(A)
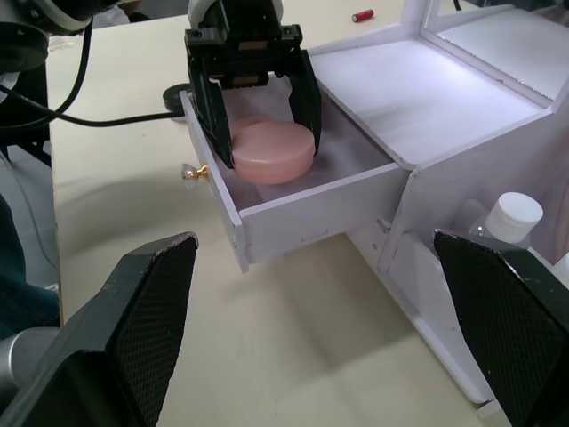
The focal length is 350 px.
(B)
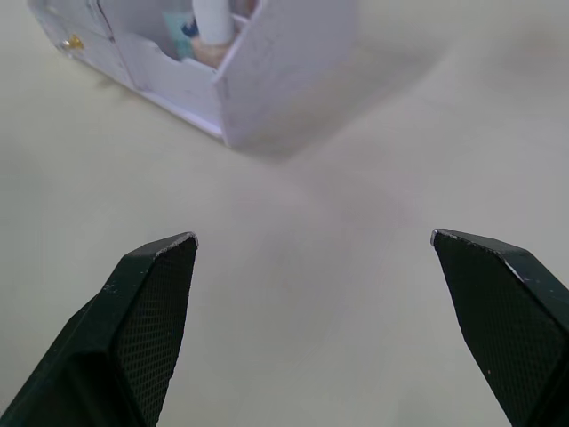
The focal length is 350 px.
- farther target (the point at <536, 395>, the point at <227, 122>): The point at <227, 122>.
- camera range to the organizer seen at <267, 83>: 278 millimeters.
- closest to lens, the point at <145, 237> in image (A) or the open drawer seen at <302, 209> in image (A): The open drawer seen at <302, 209> in image (A).
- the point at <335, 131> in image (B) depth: 287 millimeters.
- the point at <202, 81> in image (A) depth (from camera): 219 millimeters.
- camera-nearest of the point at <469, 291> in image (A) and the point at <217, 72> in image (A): The point at <469, 291> in image (A).
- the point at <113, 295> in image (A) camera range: 63 millimeters.
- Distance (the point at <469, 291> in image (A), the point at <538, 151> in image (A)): 225 millimeters.
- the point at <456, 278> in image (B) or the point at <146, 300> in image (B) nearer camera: The point at <146, 300> in image (B).
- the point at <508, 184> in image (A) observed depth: 267 millimeters.
